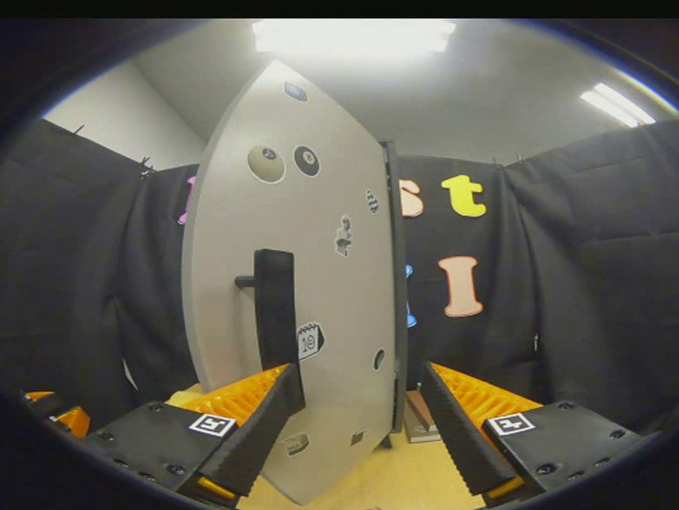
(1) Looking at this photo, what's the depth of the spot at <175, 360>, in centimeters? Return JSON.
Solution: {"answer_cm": 84}
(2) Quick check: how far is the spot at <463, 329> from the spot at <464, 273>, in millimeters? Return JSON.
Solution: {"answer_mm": 264}
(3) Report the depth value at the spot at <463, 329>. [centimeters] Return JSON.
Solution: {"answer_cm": 99}
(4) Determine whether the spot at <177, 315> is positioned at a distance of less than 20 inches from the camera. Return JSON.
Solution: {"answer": false}
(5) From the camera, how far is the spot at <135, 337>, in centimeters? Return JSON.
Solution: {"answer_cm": 84}
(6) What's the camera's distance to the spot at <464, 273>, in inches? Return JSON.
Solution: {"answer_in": 40}
